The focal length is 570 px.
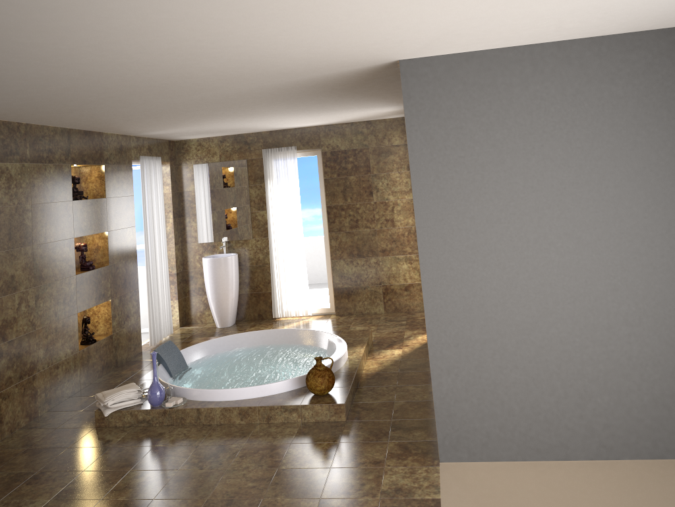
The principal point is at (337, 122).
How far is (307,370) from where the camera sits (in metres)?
5.14

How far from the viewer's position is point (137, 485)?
3.52 m

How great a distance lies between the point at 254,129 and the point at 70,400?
3.59m

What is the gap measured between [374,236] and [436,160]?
4006 mm

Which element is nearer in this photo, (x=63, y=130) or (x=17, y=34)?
(x=17, y=34)

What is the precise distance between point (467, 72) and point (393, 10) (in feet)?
3.99

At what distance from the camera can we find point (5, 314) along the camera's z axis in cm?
457

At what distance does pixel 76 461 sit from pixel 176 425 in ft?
2.38

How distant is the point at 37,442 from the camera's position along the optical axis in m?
4.29

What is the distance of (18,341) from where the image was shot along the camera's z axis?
4680 mm

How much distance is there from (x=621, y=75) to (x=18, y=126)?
15.6 ft

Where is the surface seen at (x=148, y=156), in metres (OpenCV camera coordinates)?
(-2.38, 0.43, 7.18)

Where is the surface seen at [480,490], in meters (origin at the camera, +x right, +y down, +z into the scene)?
(0.78, 2.02, 3.13)

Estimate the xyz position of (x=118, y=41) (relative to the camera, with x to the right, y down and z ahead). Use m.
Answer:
(-1.03, -0.38, 2.68)

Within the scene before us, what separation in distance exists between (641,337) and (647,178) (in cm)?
93

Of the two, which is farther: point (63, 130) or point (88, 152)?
point (88, 152)

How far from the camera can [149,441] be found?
13.5 ft

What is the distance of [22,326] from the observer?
4.74 meters

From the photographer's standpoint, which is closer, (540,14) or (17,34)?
(17,34)

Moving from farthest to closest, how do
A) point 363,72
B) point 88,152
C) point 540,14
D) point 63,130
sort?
point 88,152 → point 63,130 → point 363,72 → point 540,14

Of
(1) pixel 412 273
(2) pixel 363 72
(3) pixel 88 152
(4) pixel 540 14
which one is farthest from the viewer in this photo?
(1) pixel 412 273

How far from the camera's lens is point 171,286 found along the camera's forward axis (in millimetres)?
7600

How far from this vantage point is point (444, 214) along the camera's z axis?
3.59m
